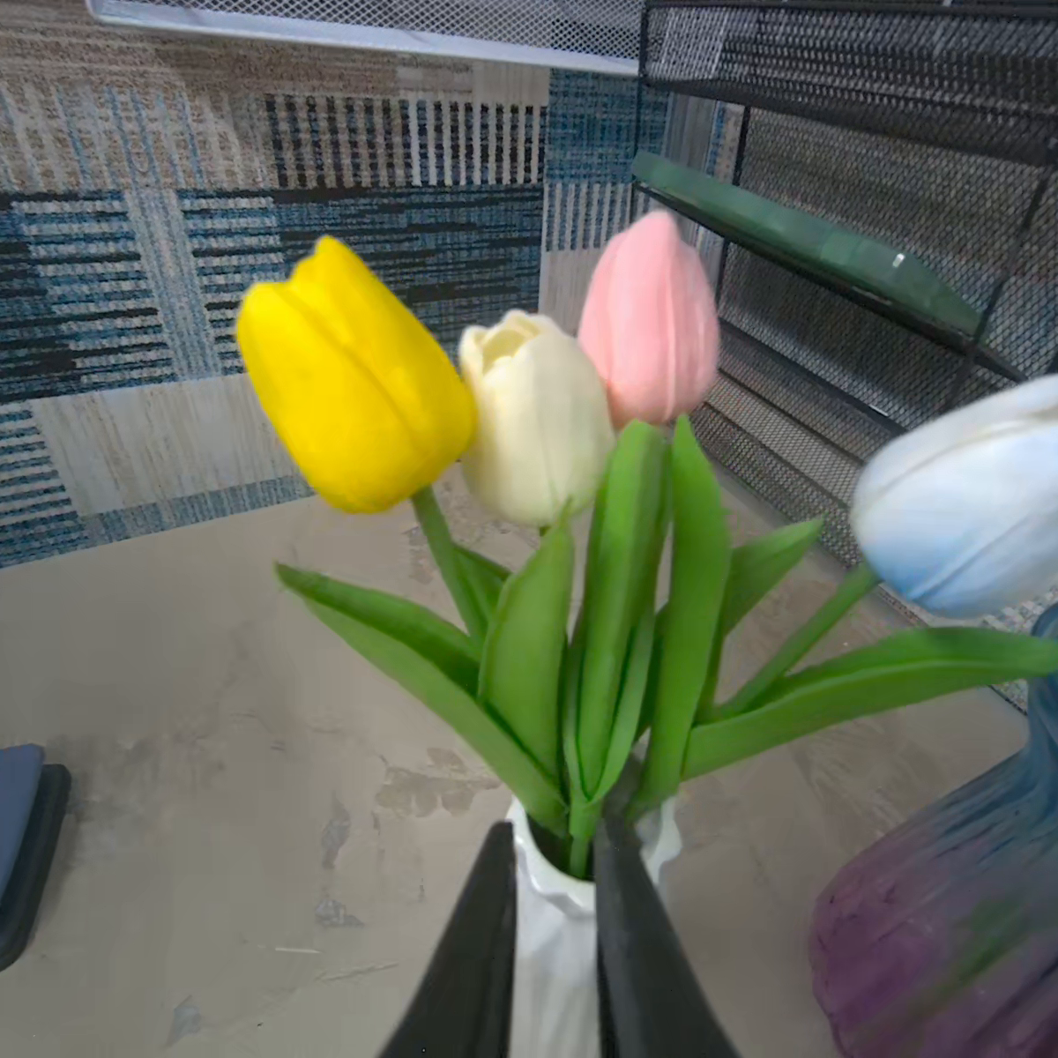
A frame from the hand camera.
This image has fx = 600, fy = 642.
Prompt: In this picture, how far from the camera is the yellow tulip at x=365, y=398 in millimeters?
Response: Roughly 97 millimetres.

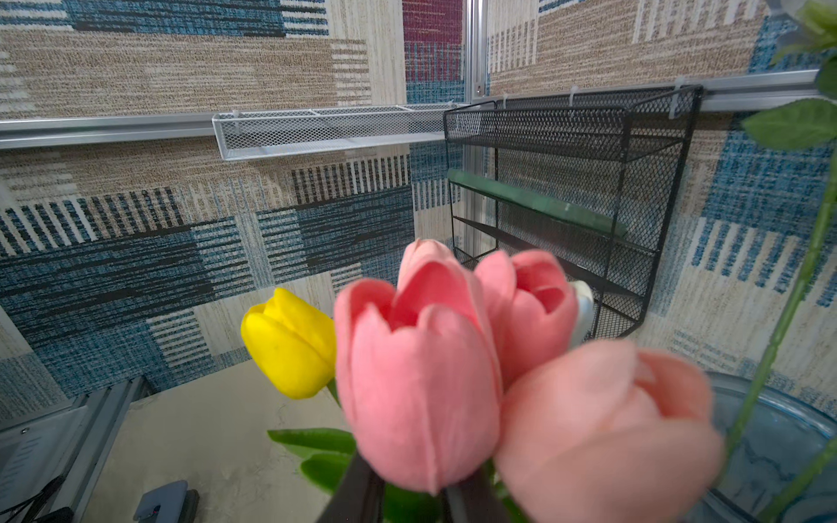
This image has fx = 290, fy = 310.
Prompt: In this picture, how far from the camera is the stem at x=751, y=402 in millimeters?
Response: Roughly 182 millimetres.

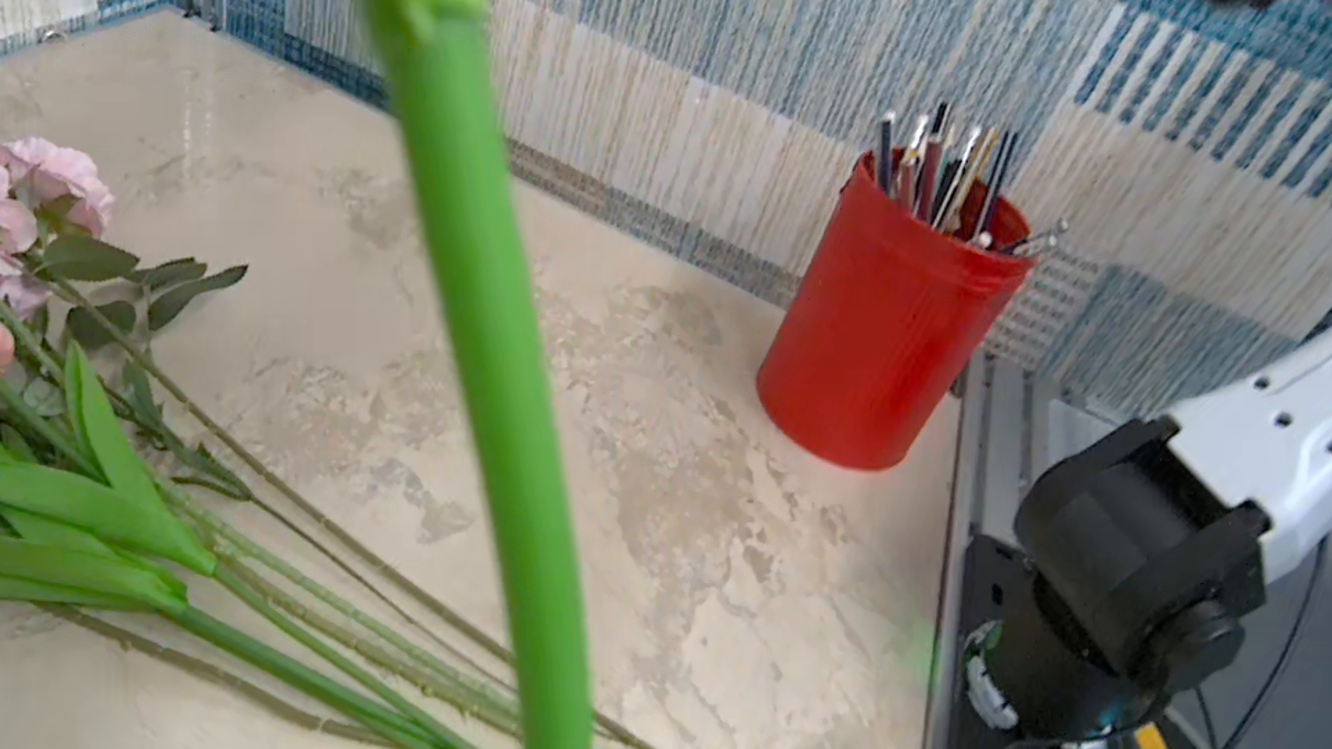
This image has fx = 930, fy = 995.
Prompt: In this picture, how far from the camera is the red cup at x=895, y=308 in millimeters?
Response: Roughly 514 millimetres.

